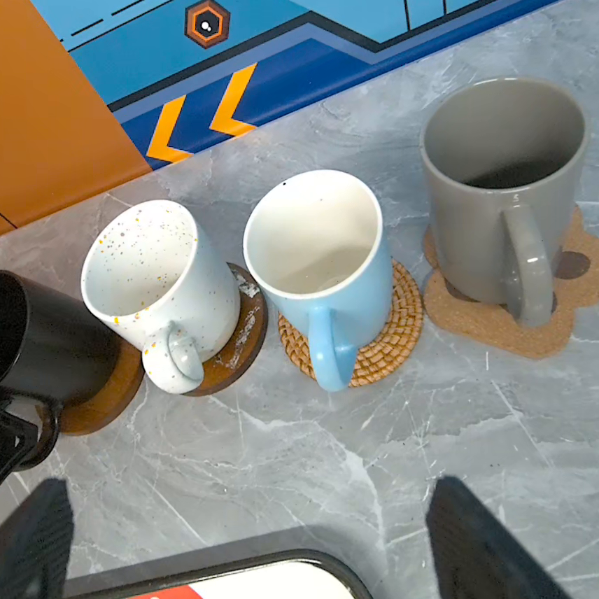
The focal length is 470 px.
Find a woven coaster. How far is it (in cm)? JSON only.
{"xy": [386, 353], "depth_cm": 32.5}
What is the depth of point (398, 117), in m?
0.451
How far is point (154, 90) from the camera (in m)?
0.503
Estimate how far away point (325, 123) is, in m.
0.483
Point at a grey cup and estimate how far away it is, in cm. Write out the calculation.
Pixel: (507, 131)
Endpoints: (471, 297), (517, 78)
Apparent size = √((517 - 471)² + (297 - 78)²) = 224 px
Real size ≈ 12.8 cm
Distance from the camera = focal length × real size / apparent size = 470 × 12.8 / 224 = 26.9 cm
